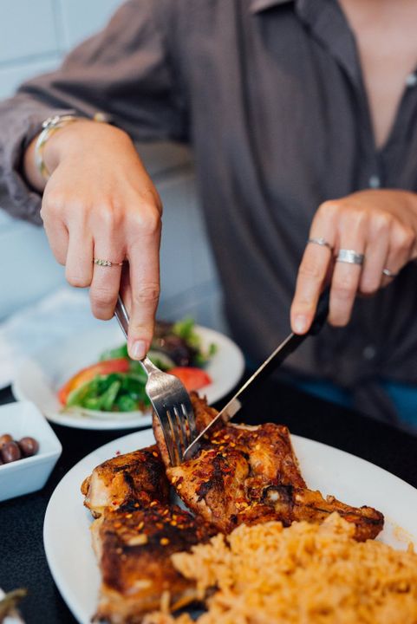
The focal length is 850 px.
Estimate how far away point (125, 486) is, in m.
0.533
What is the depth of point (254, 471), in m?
0.536
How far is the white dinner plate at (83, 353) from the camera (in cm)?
74.9
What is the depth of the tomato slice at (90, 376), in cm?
74.2
